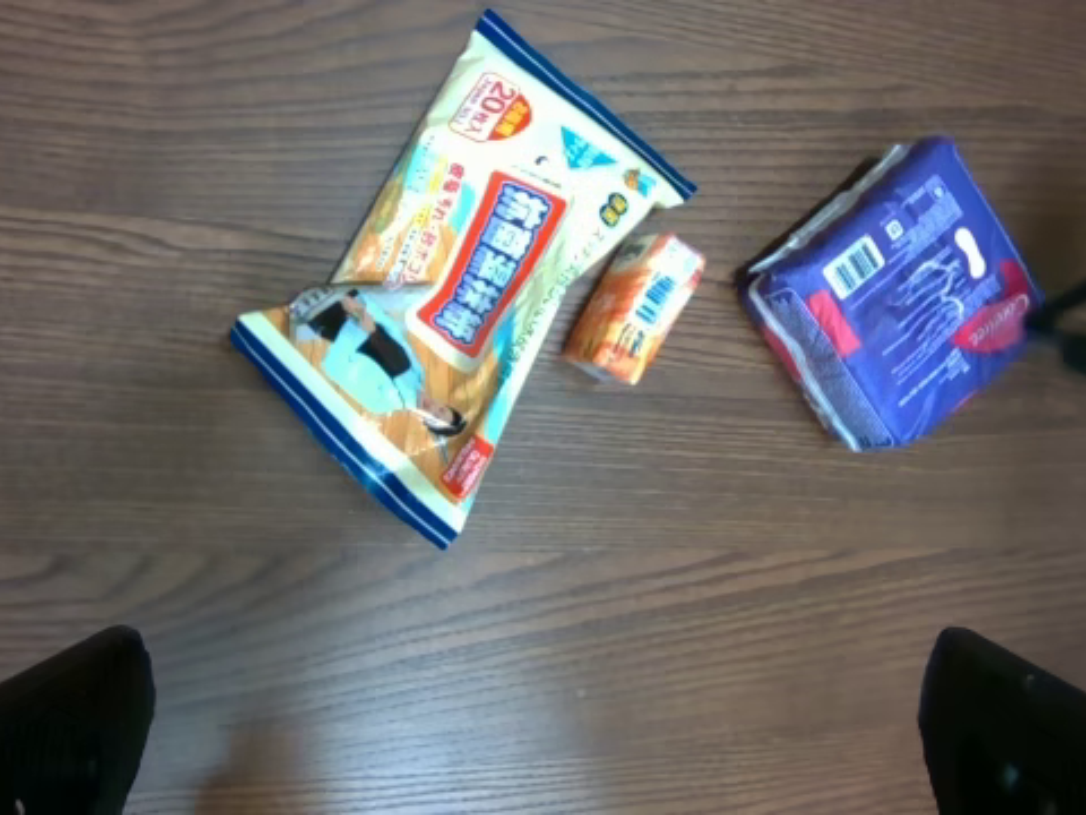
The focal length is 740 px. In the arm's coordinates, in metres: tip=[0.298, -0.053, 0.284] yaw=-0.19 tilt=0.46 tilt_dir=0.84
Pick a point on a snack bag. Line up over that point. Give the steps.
Snack bag: pixel (392, 354)
Spot straight below the gripper: (384, 451)
Gap right in the picture ≈ 0.004 m
Gap up in the picture ≈ 0.043 m
Picture right, in the arm's axes = (cos(yaw), sin(yaw)) = (cos(-0.19), sin(-0.19)) = (0.982, -0.189)
Picture up, in the arm's axes = (-sin(yaw), cos(yaw)) = (0.189, 0.982)
Move = gap right × picture right + gap up × picture up = 0.004 × (0.982, -0.189) + 0.043 × (0.189, 0.982) = (0.012, 0.041) m
New position = tip + move = (0.298, -0.053) + (0.012, 0.041) = (0.310, -0.012) m
Length of the move = √(0.012² + 0.041²) = 0.043 m
Lined up to begin with (within 0.02 m)? 0.043 ≥ 0.02, so no
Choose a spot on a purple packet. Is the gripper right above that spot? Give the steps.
Purple packet: pixel (890, 295)
Spot straight below the gripper: (384, 451)
Gap right in the picture ≈ 0.258 m
Gap up in the picture ≈ 0.078 m
Picture right, in the arm's axes = (cos(yaw), sin(yaw)) = (cos(-0.19), sin(-0.19)) = (0.982, -0.189)
Picture up, in the arm's axes = (-sin(yaw), cos(yaw)) = (0.189, 0.982)
Move = gap right × picture right + gap up × picture up = 0.258 × (0.982, -0.189) + 0.078 × (0.189, 0.982) = (0.268, 0.028) m
New position = tip + move = (0.298, -0.053) + (0.268, 0.028) = (0.566, -0.025) m
Length of the move = √(0.268² + 0.028²) = 0.269 m
Lined up (within 0.02 m)? 0.269 ≥ 0.02, so no
